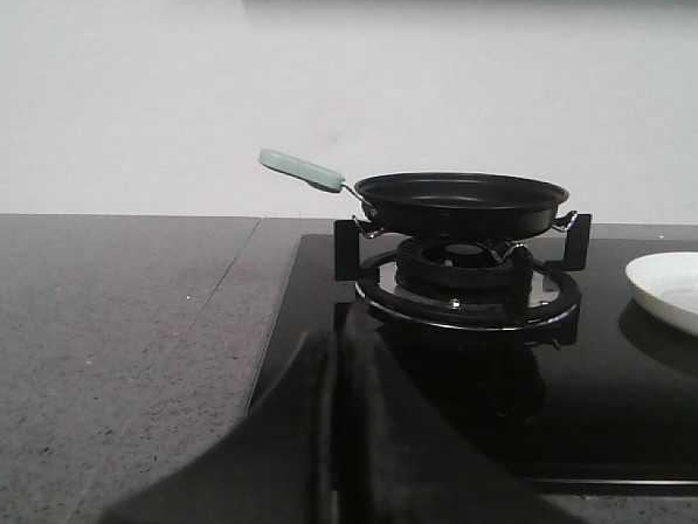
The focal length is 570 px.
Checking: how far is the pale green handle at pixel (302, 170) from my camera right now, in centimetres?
~38.9 centimetres
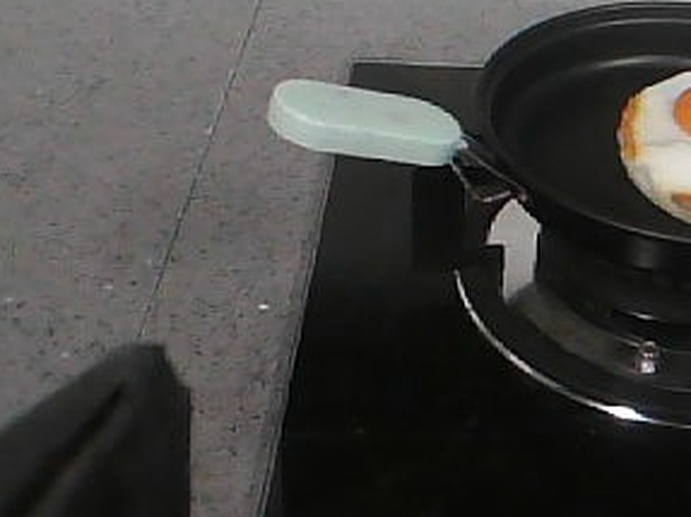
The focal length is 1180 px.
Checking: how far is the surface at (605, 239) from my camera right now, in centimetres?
~37.7 centimetres
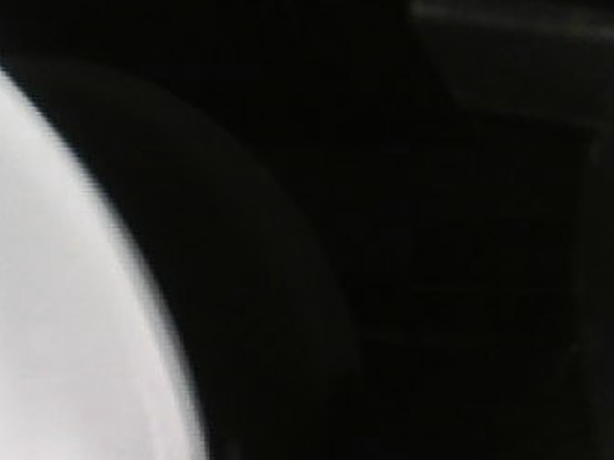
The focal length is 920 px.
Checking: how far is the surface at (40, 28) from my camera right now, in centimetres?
~17.7 centimetres
